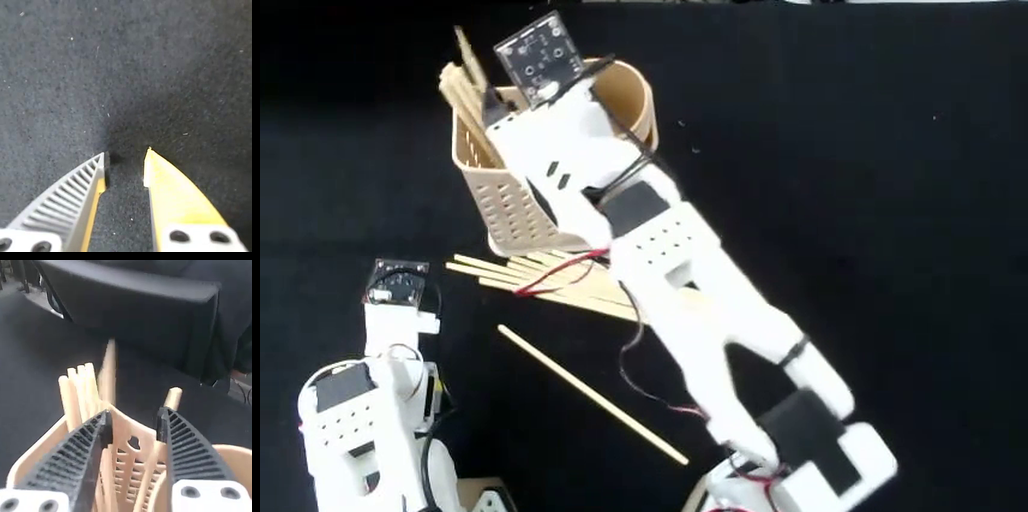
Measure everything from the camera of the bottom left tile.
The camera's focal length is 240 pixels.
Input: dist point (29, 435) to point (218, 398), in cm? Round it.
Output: approximately 27 centimeters
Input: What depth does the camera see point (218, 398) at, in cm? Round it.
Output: approximately 36 centimeters
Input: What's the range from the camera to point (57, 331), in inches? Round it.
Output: approximately 17 inches
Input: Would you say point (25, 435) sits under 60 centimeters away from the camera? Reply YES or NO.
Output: YES
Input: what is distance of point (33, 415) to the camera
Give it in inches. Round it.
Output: approximately 13 inches
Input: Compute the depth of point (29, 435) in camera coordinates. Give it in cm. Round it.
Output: approximately 30 centimeters
